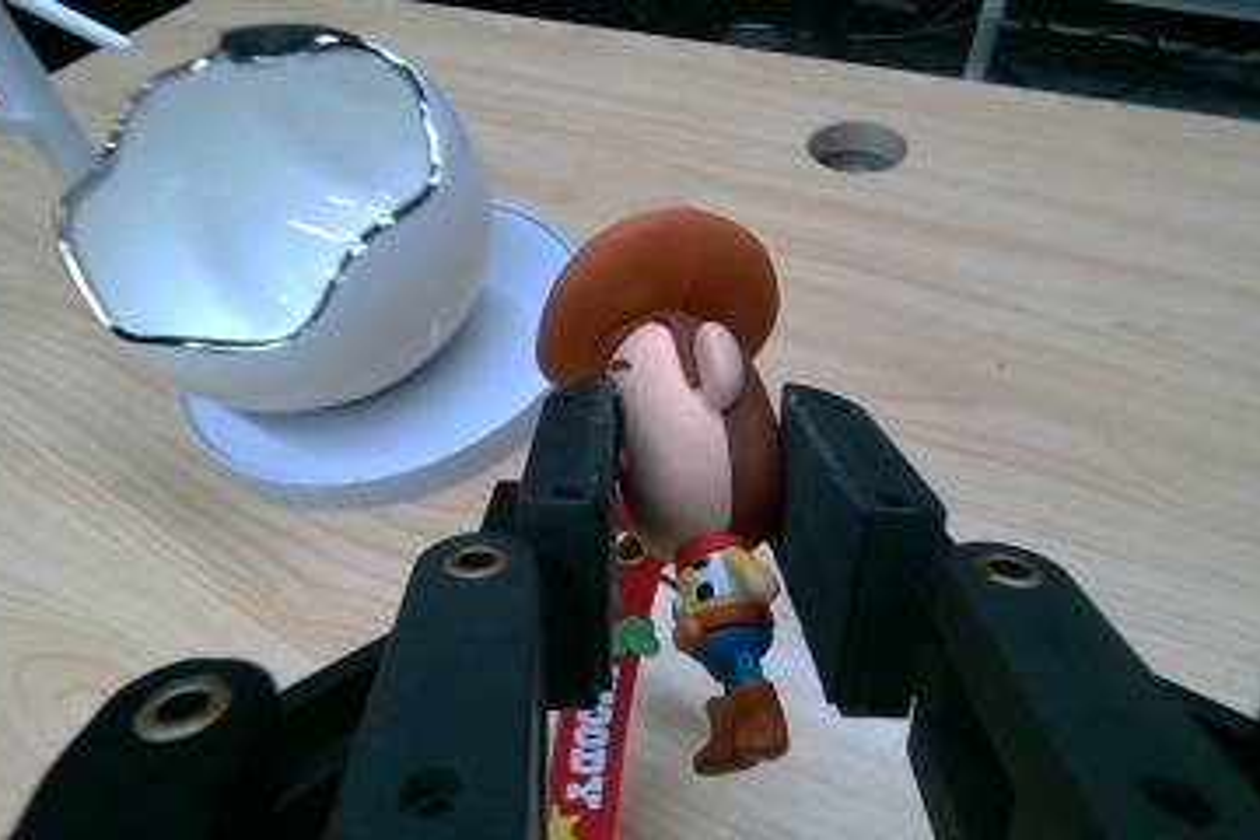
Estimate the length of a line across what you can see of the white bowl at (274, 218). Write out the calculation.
Real size ≈ 13.5 cm
Edge pixels: (147, 83), (421, 358)
Apparent size = sqrt((421 - 147)^2 + (358 - 83)^2) = 388 px
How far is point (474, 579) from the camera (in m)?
0.07
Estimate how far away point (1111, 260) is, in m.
0.32
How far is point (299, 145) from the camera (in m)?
0.30
